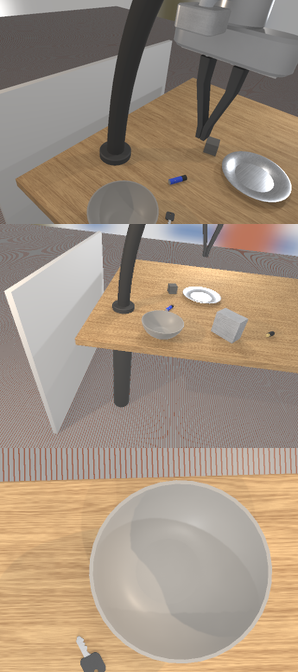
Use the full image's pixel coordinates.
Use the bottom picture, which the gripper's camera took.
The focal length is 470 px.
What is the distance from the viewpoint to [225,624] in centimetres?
41.2

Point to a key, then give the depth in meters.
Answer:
[90, 661], 0.419 meters

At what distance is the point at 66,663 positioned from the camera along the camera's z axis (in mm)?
419

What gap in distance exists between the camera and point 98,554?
0.385 metres

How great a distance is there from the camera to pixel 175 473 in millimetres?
1075

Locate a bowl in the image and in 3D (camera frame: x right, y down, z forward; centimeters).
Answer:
[180,572], at (2.8, 1.1, 43.3)

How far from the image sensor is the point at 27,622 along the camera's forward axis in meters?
0.414

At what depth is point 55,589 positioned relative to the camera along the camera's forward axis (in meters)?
0.419

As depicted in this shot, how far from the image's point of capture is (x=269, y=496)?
1.484 ft
